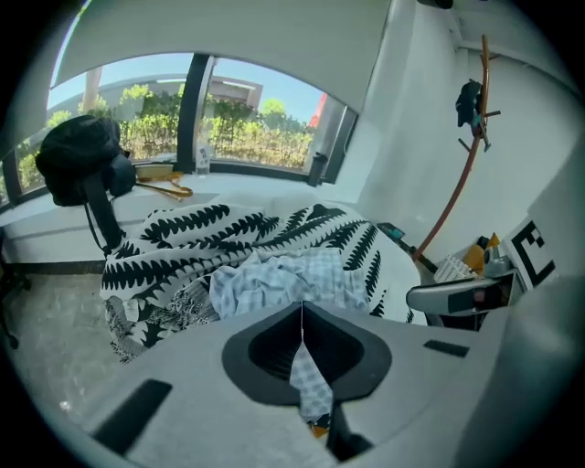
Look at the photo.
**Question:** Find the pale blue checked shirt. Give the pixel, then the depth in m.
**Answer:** (274, 279), 0.212 meters

